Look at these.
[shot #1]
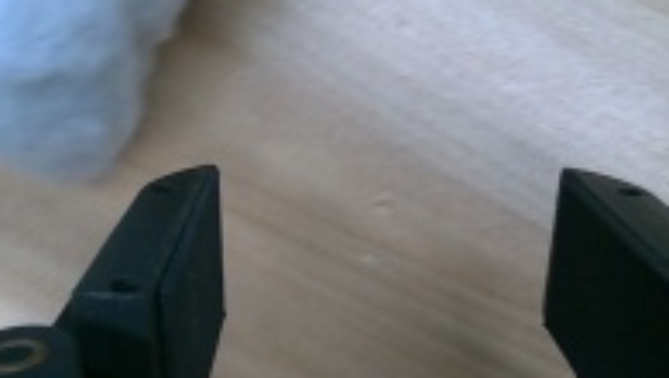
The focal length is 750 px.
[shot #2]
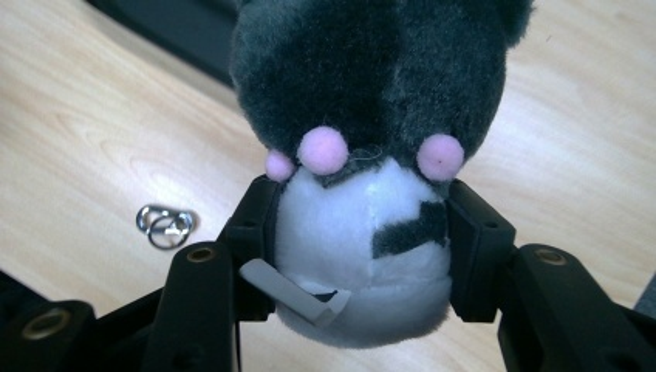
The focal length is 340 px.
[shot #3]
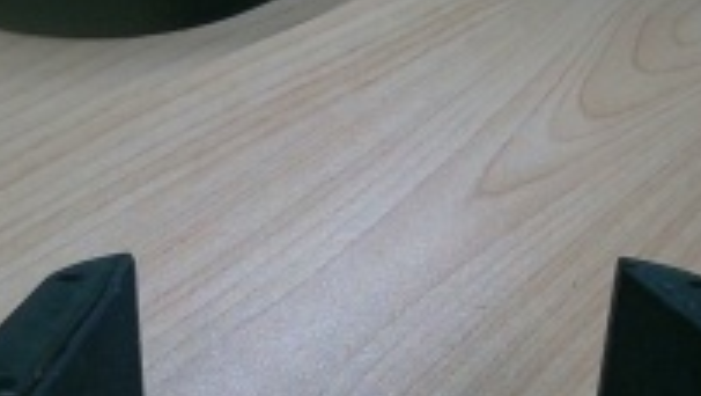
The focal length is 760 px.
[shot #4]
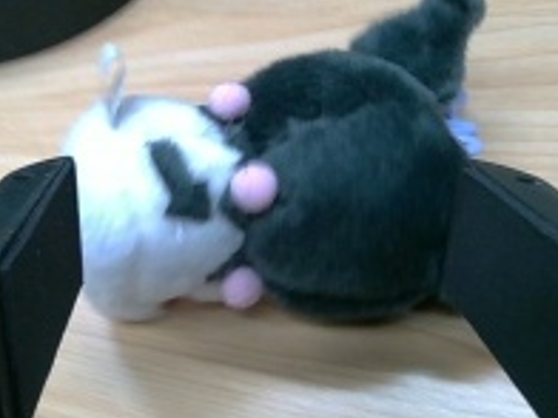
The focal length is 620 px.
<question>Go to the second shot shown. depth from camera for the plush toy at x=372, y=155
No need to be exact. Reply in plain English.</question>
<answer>Along the camera's viewing axis, the plush toy at x=372, y=155 is 8cm out.</answer>
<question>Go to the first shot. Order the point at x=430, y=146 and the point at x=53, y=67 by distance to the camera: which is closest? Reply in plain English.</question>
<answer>From the camera's viewpoint, the closer of the point at x=430, y=146 and the point at x=53, y=67 is the point at x=53, y=67.</answer>
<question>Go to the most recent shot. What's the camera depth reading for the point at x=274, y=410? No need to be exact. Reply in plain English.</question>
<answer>The z-distance from the camera to the point at x=274, y=410 is 15cm.</answer>
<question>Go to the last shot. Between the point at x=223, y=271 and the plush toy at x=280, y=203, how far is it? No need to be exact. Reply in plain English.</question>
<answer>distance from the plush toy at x=280, y=203 to the point at x=223, y=271 is roughly 3cm</answer>
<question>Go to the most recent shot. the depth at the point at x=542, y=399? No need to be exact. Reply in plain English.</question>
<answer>The point at x=542, y=399 has a depth from the camera of 8cm.</answer>
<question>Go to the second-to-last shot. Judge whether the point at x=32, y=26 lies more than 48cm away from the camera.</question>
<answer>no</answer>
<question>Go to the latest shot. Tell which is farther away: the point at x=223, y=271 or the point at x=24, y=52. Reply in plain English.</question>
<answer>Comparing how far the point at x=223, y=271 and the point at x=24, y=52 are from the camera, the farther is the point at x=24, y=52.</answer>
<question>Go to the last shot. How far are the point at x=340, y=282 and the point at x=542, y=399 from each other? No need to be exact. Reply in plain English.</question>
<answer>The real-world distance between the point at x=340, y=282 and the point at x=542, y=399 is approximately 6cm.</answer>
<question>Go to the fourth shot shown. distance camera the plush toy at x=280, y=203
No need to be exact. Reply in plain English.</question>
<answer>The z-distance from the camera to the plush toy at x=280, y=203 is 14cm.</answer>
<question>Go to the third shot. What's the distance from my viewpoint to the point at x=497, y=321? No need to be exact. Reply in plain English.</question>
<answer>The distance from the camera to the point at x=497, y=321 comes out to 16cm.</answer>
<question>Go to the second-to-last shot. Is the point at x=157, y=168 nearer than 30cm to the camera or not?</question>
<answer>yes</answer>
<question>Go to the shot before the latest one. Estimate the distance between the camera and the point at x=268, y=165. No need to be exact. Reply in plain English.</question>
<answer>Measured from the camera, the point at x=268, y=165 is 18cm away.</answer>
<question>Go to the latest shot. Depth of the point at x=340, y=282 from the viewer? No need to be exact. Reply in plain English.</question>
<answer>By my estimate, the point at x=340, y=282 is 14cm from the camera.</answer>
